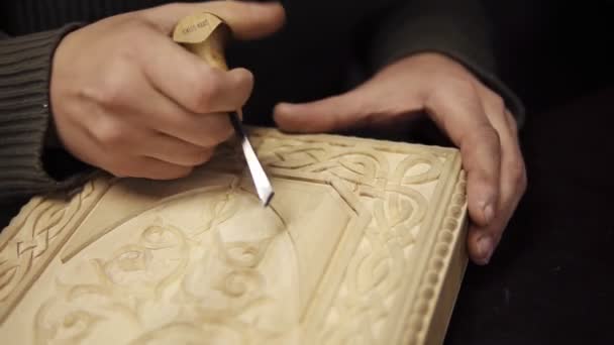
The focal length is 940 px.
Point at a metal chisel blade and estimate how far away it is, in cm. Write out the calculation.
Location: (253, 163)
Endpoints: (232, 112), (268, 205)
Size in pixels = √((268 - 232)² + (205 - 112)²) = 100 px
Physical size ≈ 6.0 cm
Depth = focal length · physical size / size in pixels = 940 · 6.0 / 100 = 56.4 cm
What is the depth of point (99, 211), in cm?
62.5
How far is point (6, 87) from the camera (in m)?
0.631
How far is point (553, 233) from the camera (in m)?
0.656
